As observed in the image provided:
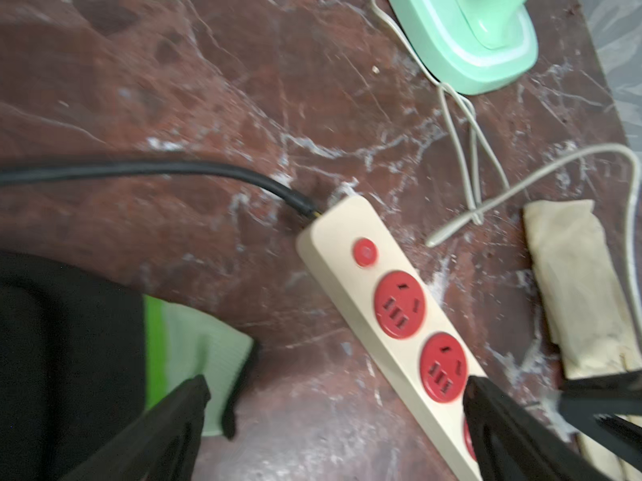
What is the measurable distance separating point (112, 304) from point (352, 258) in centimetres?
11.3

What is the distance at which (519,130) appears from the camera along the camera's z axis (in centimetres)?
29.2

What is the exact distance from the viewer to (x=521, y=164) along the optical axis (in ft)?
0.920

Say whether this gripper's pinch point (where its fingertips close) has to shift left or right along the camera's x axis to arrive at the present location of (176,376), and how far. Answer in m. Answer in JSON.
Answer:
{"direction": "left", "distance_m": 0.068}

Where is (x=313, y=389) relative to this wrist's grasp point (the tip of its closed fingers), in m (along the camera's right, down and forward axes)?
(-0.009, 0.031, 0.062)

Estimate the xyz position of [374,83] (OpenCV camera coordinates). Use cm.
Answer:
(4.6, -12.4, 22.6)

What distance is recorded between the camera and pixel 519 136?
0.952 ft

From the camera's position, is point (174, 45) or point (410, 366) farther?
point (174, 45)

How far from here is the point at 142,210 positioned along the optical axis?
5.79 inches

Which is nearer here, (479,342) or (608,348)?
(479,342)

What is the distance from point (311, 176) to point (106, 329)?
5.21 inches

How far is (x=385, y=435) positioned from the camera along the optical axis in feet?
0.548

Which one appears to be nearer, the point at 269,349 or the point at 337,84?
the point at 269,349

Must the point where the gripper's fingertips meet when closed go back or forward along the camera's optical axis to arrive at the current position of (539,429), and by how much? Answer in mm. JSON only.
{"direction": "back", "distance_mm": 30}

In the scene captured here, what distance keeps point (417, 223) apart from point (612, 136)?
0.418 metres

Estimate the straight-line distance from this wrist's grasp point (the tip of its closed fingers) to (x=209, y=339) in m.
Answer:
0.064

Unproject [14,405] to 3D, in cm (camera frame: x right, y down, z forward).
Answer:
(-11.3, 5.7, 10.7)

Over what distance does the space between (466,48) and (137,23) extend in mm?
266

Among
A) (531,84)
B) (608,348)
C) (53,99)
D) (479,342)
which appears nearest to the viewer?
(53,99)

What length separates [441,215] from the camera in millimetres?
223

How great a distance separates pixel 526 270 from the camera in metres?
0.248

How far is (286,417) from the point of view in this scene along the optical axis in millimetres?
149

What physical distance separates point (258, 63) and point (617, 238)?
0.457 metres

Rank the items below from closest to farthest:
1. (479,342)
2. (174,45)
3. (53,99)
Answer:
(53,99)
(174,45)
(479,342)

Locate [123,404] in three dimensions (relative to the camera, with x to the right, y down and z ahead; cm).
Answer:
(-8.1, 6.4, 11.7)

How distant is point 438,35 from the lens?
23.8 centimetres

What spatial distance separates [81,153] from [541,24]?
550 millimetres
